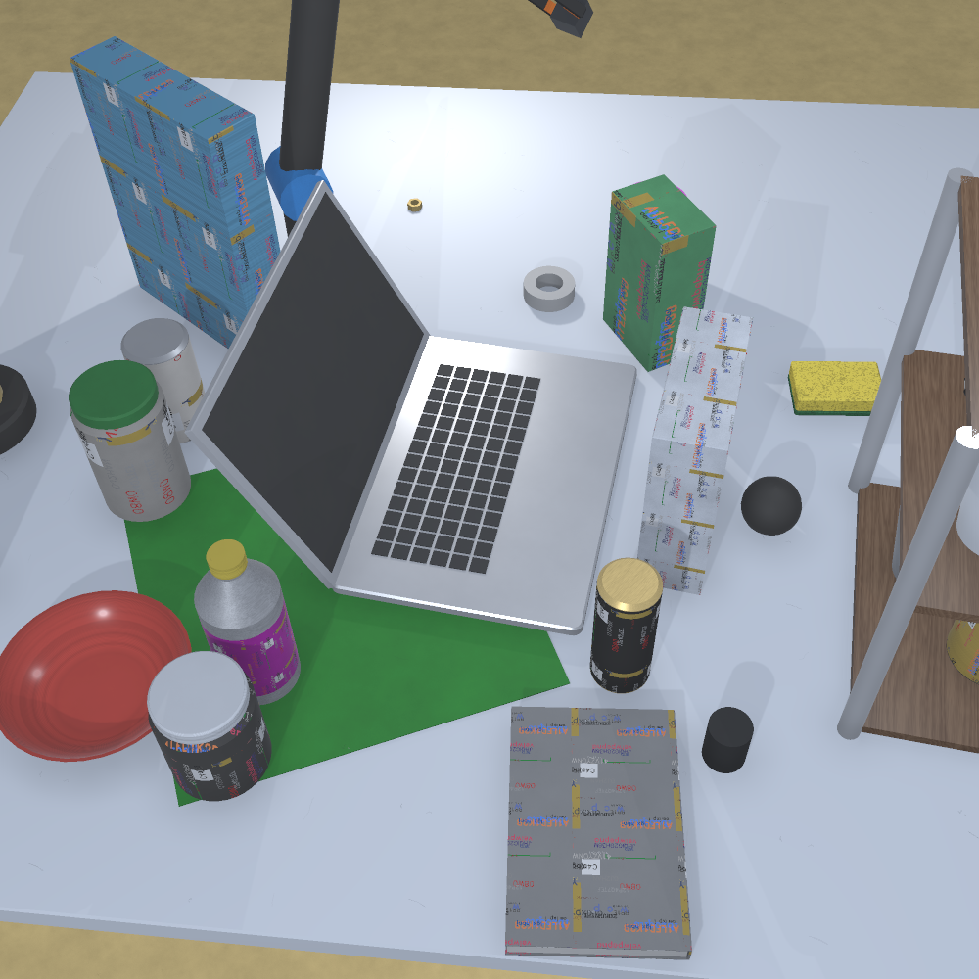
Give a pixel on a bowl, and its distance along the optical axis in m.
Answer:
[86,675], 1.070 m

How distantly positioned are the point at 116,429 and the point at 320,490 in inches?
7.52

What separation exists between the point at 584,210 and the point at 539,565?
22.06 inches

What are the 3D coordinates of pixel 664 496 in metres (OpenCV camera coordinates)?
(0.149, 0.006, 1.027)

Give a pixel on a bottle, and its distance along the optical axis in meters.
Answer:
(248, 619), 0.960 meters

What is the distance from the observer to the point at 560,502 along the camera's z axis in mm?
1177

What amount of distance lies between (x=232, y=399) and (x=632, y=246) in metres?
0.452

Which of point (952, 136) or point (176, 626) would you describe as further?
point (952, 136)

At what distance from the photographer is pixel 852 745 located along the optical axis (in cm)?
101.7

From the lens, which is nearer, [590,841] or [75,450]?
[590,841]

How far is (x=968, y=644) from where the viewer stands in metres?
1.019

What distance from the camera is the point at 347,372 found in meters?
1.188

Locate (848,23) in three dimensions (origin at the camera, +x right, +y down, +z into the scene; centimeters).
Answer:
(102.8, -133.3, 345.4)

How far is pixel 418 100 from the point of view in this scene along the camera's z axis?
166.3cm

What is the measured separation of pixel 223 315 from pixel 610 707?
600mm

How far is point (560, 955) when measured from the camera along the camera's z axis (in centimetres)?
90.7

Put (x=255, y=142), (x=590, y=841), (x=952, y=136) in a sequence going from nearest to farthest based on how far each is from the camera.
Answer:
(x=590, y=841), (x=255, y=142), (x=952, y=136)

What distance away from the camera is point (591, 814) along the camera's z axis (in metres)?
0.960

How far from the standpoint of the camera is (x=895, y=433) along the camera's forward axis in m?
1.246
